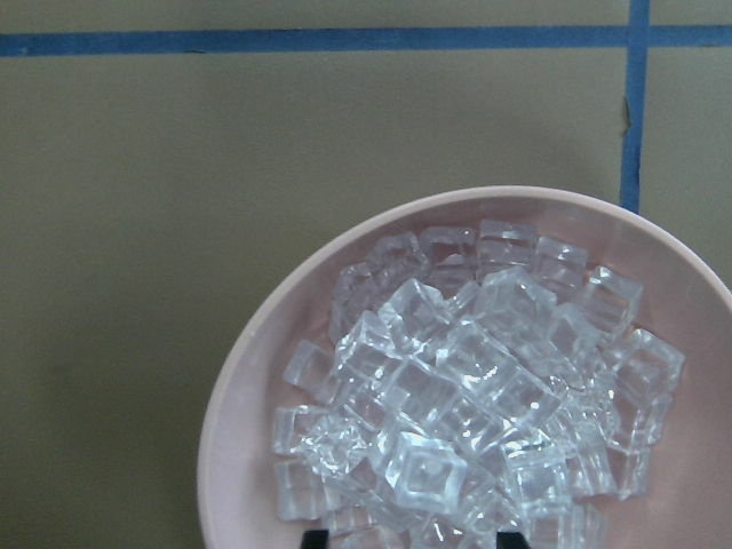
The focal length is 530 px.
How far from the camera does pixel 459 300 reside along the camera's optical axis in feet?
0.714

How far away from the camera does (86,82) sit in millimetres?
246

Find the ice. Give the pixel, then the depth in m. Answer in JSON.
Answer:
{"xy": [469, 389], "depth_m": 0.213}

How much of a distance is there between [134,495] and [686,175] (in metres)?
0.330

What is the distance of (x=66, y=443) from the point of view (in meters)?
0.271

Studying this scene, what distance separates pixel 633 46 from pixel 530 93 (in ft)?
0.181

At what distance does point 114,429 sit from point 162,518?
0.180 ft

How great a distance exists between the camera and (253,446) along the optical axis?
21.8 centimetres

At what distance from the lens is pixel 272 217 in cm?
26.0

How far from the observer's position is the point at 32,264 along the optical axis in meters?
0.257

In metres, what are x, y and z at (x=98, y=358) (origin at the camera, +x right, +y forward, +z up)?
(-0.135, 0.265, -0.043)

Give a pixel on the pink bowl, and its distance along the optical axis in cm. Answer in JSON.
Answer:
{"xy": [247, 456], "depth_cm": 21.2}

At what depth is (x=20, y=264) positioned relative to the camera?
0.842 feet

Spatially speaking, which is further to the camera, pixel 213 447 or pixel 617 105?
pixel 617 105

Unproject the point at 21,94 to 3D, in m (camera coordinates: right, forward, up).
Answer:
(-0.161, 0.245, 0.083)

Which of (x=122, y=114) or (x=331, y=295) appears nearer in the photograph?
(x=331, y=295)

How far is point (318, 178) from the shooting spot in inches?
10.17

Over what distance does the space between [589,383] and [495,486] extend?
58 millimetres
